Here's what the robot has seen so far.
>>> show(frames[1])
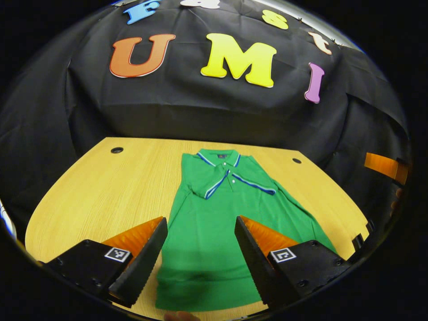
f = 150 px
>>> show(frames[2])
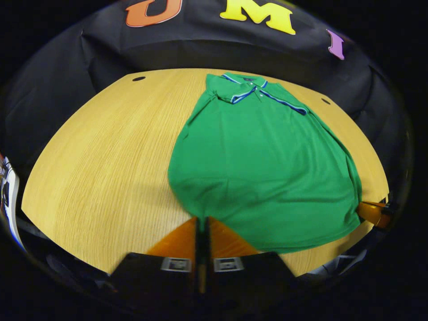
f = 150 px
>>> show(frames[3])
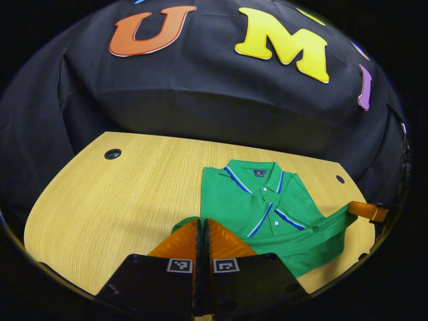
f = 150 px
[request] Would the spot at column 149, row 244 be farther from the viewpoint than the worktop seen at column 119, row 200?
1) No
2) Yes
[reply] 1)
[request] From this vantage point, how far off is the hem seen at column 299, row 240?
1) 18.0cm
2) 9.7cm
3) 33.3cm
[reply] 1)
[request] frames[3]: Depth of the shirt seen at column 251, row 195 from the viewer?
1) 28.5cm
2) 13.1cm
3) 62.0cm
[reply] 1)
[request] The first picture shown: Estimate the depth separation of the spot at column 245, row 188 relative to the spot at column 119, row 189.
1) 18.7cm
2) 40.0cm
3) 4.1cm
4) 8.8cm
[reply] 4)
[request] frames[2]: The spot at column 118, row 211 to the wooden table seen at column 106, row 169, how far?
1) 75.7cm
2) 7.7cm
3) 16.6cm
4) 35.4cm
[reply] 2)
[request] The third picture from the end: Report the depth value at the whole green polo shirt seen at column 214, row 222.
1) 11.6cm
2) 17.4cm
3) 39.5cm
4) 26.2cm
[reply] 4)
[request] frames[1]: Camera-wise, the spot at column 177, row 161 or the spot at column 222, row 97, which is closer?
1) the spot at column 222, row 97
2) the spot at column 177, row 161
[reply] 2)
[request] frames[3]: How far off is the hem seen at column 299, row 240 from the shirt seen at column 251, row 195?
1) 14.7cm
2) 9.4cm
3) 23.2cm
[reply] 1)
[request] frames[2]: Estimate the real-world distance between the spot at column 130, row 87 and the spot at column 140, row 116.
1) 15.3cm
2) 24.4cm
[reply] 2)
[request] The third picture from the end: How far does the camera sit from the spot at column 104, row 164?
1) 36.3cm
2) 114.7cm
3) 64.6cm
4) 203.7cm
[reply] 1)
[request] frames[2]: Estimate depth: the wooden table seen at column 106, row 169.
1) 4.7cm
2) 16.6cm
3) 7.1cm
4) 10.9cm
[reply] 2)
